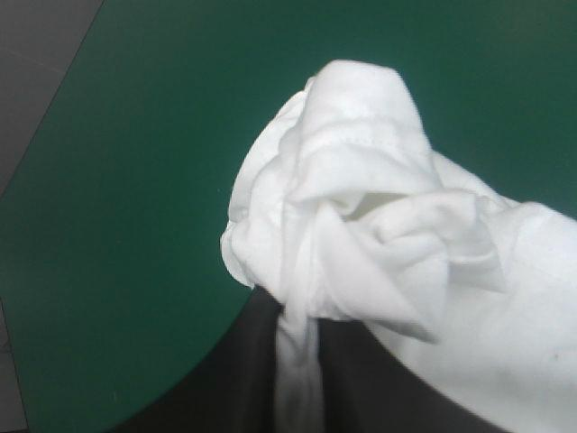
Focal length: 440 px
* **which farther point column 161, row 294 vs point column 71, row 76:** point column 71, row 76
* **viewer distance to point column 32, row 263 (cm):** 48.1
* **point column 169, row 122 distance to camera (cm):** 38.2
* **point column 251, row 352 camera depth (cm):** 8.3
